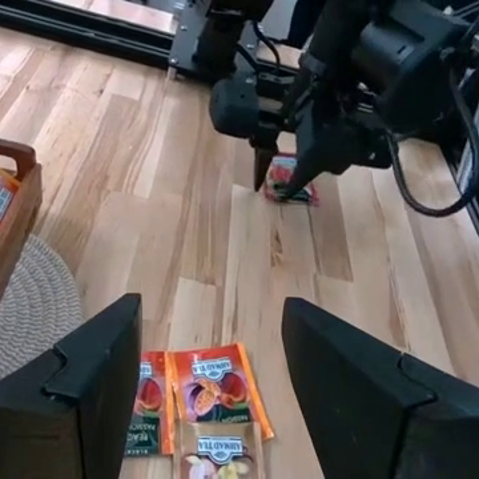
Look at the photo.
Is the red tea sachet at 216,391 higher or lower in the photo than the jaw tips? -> lower
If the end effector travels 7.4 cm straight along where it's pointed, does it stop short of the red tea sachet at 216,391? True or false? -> true
